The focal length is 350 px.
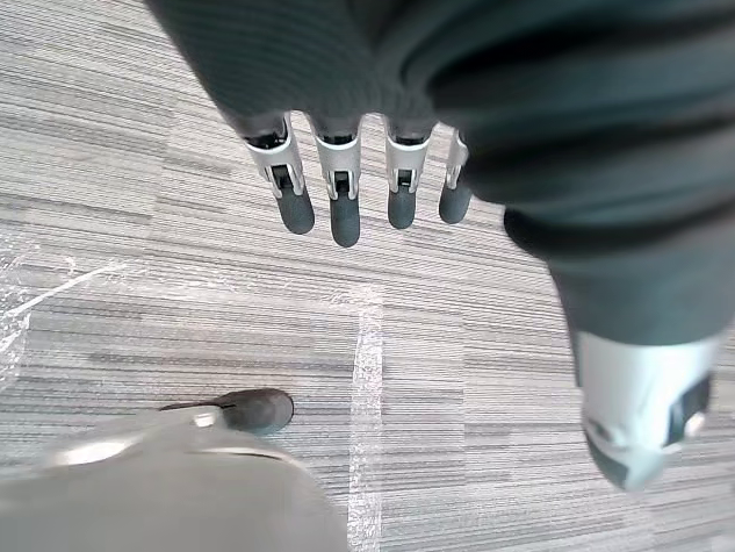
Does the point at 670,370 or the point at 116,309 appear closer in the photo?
the point at 670,370

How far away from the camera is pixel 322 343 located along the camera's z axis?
55.3 centimetres

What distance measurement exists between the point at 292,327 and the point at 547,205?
1.697 ft

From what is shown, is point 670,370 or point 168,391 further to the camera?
point 168,391

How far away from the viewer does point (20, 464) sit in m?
0.416

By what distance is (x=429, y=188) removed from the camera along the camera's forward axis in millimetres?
679

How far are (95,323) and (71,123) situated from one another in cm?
28.7

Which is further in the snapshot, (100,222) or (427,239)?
(427,239)

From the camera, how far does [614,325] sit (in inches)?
2.34

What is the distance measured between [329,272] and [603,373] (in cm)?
52.7

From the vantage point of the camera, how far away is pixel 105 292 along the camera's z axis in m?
0.479

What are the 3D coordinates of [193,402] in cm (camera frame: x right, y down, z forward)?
(-24.0, 17.4, 48.2)

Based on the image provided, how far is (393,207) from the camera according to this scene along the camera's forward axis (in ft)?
0.573

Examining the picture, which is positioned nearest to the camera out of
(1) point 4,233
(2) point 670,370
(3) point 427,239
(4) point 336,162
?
(2) point 670,370

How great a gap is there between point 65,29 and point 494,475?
0.990 metres

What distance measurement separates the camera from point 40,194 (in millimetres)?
479

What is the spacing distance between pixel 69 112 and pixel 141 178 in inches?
5.16

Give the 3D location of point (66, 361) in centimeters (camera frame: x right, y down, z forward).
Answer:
(-38.5, 11.0, 45.2)

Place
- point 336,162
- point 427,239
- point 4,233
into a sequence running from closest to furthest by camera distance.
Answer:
point 336,162 < point 4,233 < point 427,239

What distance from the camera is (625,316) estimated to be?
0.189ft

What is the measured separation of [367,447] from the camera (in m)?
0.546

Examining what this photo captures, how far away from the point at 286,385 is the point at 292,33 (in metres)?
0.519

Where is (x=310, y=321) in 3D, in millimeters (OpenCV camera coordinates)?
(-90, 71, 553)
